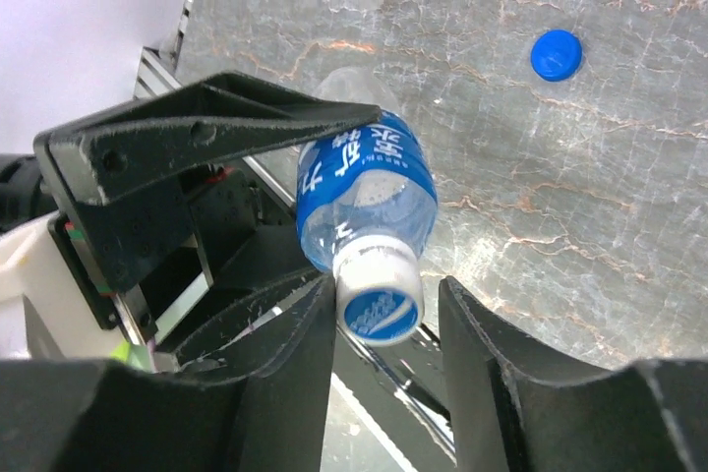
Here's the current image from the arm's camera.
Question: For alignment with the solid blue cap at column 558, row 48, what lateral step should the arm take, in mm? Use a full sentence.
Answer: Measured left/right from the fingertips, the solid blue cap at column 558, row 48 sits 106 mm to the right.

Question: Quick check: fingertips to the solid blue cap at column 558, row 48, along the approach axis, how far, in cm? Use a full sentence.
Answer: The along-axis distance from the fingertips to the solid blue cap at column 558, row 48 works out to 17.8 cm.

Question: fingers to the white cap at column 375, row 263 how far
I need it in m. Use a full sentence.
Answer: From the end effector fingertips to the white cap at column 375, row 263 it is 0.014 m.

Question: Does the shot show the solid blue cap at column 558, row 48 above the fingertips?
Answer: Yes.

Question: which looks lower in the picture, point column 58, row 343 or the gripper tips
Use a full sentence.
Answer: In the picture, point column 58, row 343 appears lower than the gripper tips.

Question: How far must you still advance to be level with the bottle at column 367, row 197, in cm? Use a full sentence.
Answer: Along the gripper's pointing direction, the bottle at column 367, row 197 lies ahead of the fingertips by 3.4 cm.

